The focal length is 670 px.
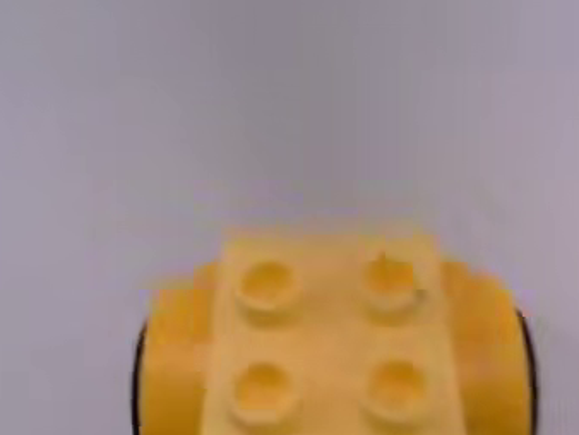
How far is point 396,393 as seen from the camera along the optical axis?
0.264 ft

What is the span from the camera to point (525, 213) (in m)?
0.154

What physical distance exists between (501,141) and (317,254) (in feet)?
0.321

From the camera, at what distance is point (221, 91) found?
0.196 metres

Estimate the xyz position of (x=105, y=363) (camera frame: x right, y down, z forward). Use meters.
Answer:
(-0.037, 0.030, 0.134)

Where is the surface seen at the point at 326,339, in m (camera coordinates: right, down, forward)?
(0.005, 0.015, 0.084)

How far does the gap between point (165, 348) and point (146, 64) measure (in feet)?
0.447

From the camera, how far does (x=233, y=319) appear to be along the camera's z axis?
87mm

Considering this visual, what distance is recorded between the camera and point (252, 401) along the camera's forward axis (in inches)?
3.11

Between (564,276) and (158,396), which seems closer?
(158,396)

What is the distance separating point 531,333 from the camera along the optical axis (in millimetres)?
132

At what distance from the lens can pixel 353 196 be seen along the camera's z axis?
0.533ft

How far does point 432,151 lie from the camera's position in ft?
0.563

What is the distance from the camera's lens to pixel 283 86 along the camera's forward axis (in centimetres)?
19.6

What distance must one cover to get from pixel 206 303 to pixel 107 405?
0.151 feet

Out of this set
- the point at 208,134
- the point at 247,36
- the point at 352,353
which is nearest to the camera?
the point at 352,353

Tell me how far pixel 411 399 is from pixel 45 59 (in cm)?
17.7

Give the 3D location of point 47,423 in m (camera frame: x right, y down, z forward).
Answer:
(-0.046, 0.039, 0.126)

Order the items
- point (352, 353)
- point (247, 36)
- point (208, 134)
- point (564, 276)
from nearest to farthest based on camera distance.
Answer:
1. point (352, 353)
2. point (564, 276)
3. point (208, 134)
4. point (247, 36)

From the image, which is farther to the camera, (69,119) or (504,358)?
(69,119)

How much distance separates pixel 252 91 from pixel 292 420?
133 mm

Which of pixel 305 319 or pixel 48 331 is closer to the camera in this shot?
pixel 305 319

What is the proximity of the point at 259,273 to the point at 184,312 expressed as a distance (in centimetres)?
1.3
